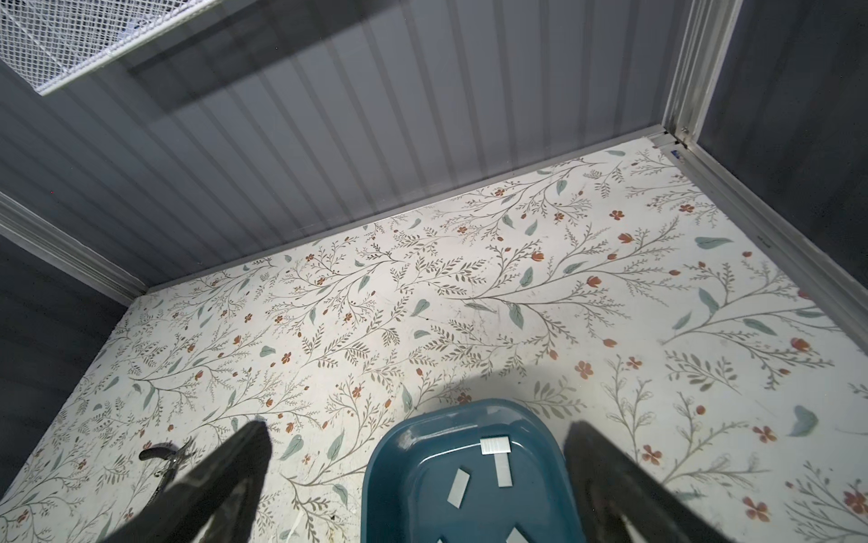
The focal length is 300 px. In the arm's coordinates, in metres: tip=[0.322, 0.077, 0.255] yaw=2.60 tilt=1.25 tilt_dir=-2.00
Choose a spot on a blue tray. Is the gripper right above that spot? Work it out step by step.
Blue tray: at (432, 445)
Going straight down, the gripper lands at: (507, 524)
Offset right in the picture ~ -0.060 m
Offset up in the picture ~ 0.057 m
Picture right, in the arm's axes = (cos(yaw), sin(yaw)) = (cos(2.60), sin(2.60)) = (-0.857, 0.516)
Picture up, in the arm's axes = (-sin(yaw), cos(yaw)) = (-0.516, -0.857)
Move = offset right * picture right + offset up * picture up = -0.060 * (-0.857, 0.516) + 0.057 * (-0.516, -0.857) = (0.022, -0.080) m
Goal = tip + move = (0.322, 0.077) + (0.022, -0.080) = (0.344, -0.003) m
Length of the move = sqrt(0.022**2 + (-0.080)**2) = 0.083 m
Lined up (within 0.02 m)? 0.083 >= 0.02, so no
